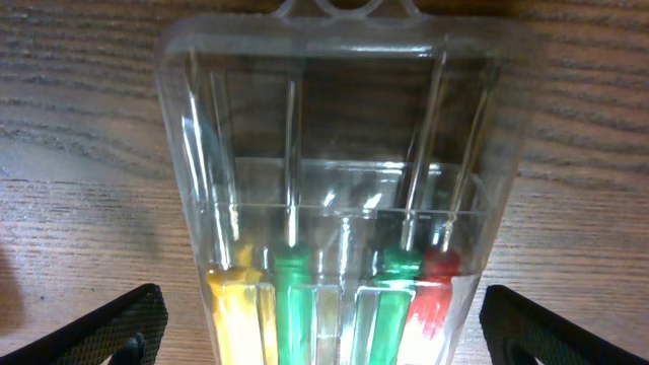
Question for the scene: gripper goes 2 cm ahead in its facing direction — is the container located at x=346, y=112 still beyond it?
Nope
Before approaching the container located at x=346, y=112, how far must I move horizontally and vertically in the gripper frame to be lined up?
Right 0.6 cm; up 5.3 cm
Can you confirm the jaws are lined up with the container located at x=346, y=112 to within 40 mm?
Nope
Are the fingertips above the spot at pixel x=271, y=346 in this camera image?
Yep
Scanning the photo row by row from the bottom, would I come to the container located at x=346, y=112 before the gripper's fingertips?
Nope
